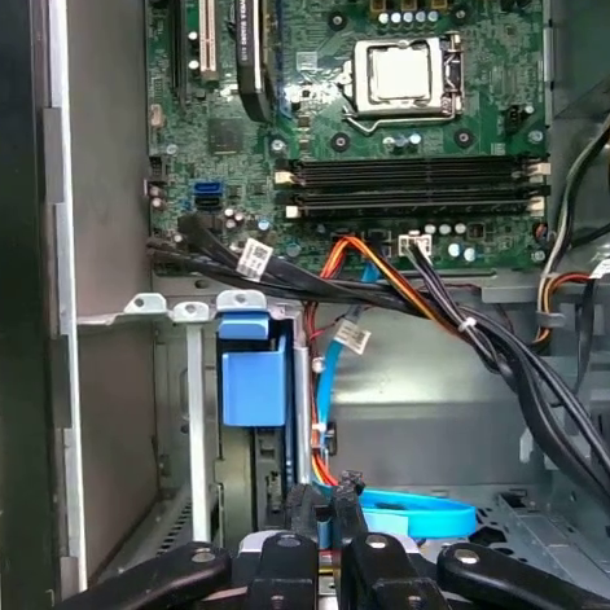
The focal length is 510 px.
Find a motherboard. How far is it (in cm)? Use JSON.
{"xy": [319, 114], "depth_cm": 31.5}
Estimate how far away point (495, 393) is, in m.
0.332
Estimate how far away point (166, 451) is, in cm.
33.6
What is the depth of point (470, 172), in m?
0.305
